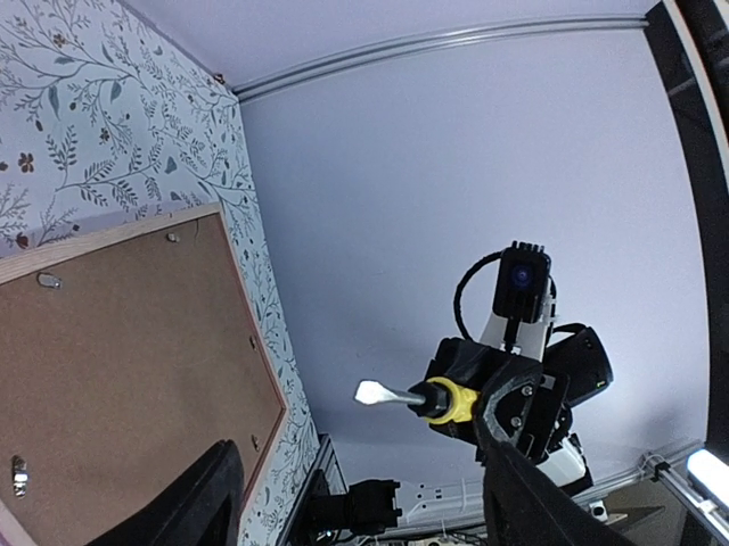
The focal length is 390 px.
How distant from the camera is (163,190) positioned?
39.5 centimetres

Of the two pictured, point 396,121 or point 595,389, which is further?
point 396,121

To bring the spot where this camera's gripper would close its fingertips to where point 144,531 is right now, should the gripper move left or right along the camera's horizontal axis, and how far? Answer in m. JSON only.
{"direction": "left", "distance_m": 0.039}

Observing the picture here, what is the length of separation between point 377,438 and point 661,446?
707 millimetres

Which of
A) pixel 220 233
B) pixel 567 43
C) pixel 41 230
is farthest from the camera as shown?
pixel 567 43

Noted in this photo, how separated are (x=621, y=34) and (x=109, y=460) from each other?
109.0cm

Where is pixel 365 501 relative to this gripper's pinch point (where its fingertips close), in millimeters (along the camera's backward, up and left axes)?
(-430, -307, -6)

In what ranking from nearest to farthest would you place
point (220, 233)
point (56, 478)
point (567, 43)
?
1. point (56, 478)
2. point (220, 233)
3. point (567, 43)

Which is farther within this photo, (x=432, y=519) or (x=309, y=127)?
(x=309, y=127)

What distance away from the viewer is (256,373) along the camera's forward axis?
50.1cm

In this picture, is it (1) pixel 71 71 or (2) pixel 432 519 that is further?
(2) pixel 432 519

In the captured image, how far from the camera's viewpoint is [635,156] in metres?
0.650

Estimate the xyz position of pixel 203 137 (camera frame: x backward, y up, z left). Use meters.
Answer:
(-0.514, 0.191, 0.230)

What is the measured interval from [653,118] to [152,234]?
935mm

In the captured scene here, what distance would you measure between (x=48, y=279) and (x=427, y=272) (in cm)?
61.0

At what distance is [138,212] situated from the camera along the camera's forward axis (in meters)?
0.343

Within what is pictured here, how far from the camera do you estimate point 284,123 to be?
2.381 ft

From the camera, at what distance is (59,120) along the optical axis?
241mm

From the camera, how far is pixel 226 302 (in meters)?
0.466

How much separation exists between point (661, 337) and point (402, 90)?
764 mm

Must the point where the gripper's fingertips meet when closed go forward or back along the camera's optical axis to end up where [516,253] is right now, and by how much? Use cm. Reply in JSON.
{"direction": "forward", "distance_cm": 15.4}

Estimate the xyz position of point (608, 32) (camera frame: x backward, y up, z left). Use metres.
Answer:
(-0.629, 0.521, -0.548)

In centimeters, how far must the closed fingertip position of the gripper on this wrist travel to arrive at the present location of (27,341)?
22.5

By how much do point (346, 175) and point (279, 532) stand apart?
0.612m

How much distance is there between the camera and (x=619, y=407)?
694mm

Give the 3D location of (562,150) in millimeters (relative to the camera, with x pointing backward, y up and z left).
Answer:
(-669, 229, -394)

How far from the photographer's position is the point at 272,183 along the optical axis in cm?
72.9
